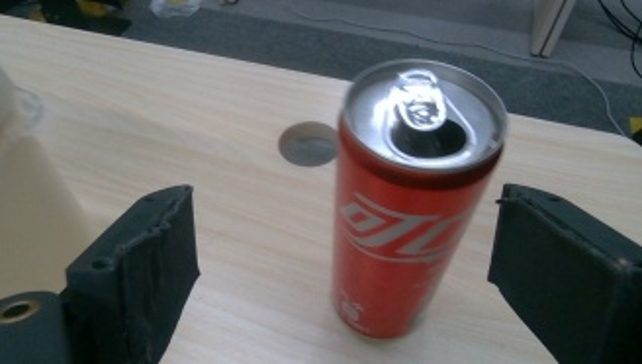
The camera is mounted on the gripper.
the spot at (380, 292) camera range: 0.191 m
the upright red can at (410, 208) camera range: 0.140 m
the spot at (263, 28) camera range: 1.548 m
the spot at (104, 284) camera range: 0.063 m
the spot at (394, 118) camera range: 0.141 m
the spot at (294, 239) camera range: 0.279 m
